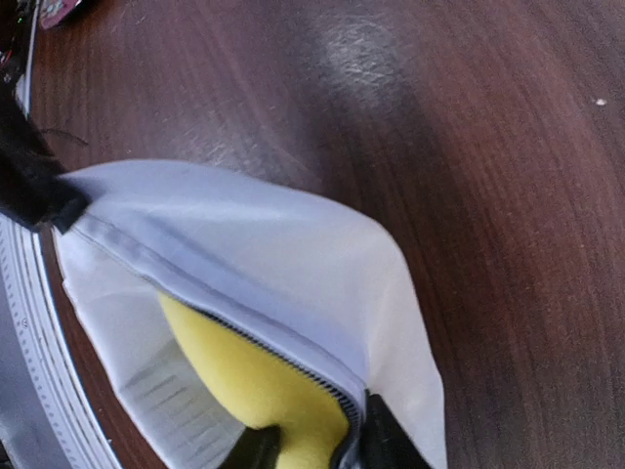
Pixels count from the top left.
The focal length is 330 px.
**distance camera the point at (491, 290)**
About 5.0 inches.

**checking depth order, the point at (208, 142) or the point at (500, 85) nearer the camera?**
The point at (500, 85).

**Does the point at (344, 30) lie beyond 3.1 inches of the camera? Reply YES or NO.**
YES.

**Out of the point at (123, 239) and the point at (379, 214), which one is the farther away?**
The point at (379, 214).

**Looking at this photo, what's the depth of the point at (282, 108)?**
About 6.1 inches.

